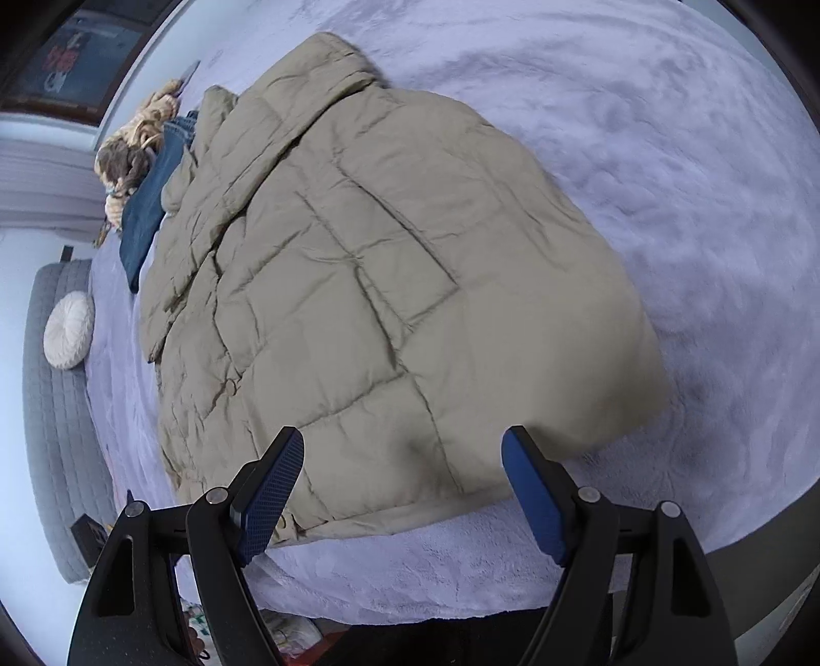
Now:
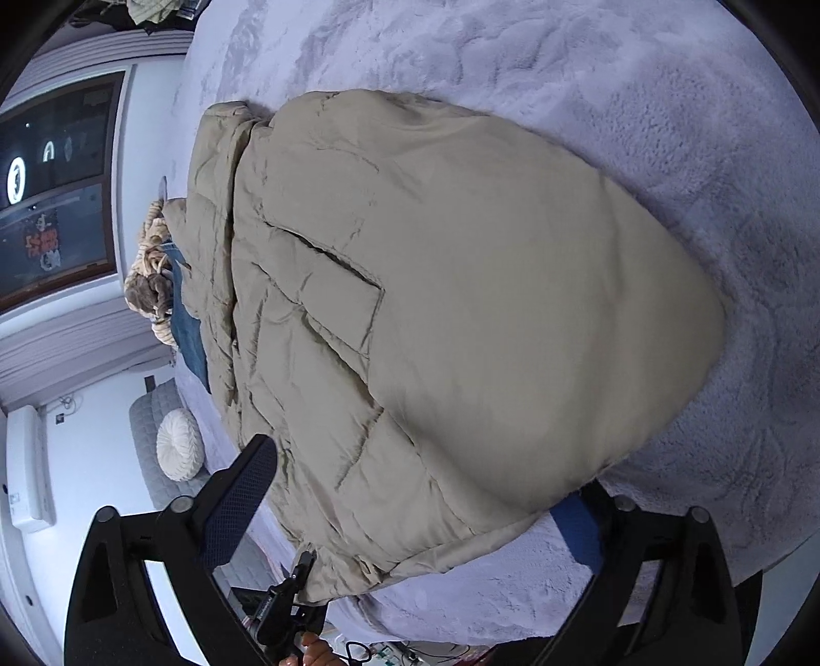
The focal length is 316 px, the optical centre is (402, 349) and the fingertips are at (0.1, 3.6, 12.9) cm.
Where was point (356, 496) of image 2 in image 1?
[319, 446]
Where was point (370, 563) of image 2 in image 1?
[291, 517]
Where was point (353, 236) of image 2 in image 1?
[450, 235]
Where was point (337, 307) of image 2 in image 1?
[405, 280]
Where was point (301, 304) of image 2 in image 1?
[358, 257]
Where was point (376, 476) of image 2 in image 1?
[365, 431]
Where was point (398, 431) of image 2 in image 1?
[417, 395]
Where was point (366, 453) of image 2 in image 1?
[359, 408]
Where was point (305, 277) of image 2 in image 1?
[379, 239]
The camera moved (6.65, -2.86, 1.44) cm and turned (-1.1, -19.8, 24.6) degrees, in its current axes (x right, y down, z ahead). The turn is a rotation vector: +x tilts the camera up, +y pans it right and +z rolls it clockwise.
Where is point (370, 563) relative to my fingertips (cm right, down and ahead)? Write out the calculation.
Match in image 1: (291, 517)
Lens distortion: noticeable, but triangulation still works here
With the camera's turn undone = (291, 517) rotated by (1.1, 19.8, -24.6) degrees = (477, 513)
Shift in x = 477 - 370 = 107 px
Pixels from centre = 477 - 402 = 75 px
Depth = (focal length * move right - pixels from centre * move ahead) / shift = (316 * 6.65 - 75 * 1.44) / 107 = (2101.4 - 108) / 107 = 1993.4 / 107 = 18.6 cm
Right of the camera ≈ -2.3 cm
Down from the camera ≈ 15.2 cm
From the fingertips = (right, down, depth) - fingertips = (-2.3, 15.2, 18.6) - (0.1, 3.6, 12.9) = (-2.4, 11.6, 5.7) cm
Between the fingers? no
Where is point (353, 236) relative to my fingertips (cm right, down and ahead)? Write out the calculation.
Match in image 1: (450, 235)
Lens distortion: small
With the camera's turn undone = (450, 235) rotated by (1.1, 19.8, -24.6) degrees = (508, 182)
Shift in x = 508 - 353 = 155 px
Pixels from centre = 508 - 402 = 106 px
Depth = (focal length * move right - pixels from centre * move ahead) / shift = (316 * 6.65 - 106 * 1.44) / 155 = (2101.4 - 152.64) / 155 = 1948.76 / 155 = 12.6 cm
Right of the camera ≈ -2.1 cm
Down from the camera ≈ -4.8 cm
From the fingertips = (right, down, depth) - fingertips = (-2.1, -4.8, 12.6) - (0.1, 3.6, 12.9) = (-2.2, -8.4, -0.3) cm
Between the fingers? no
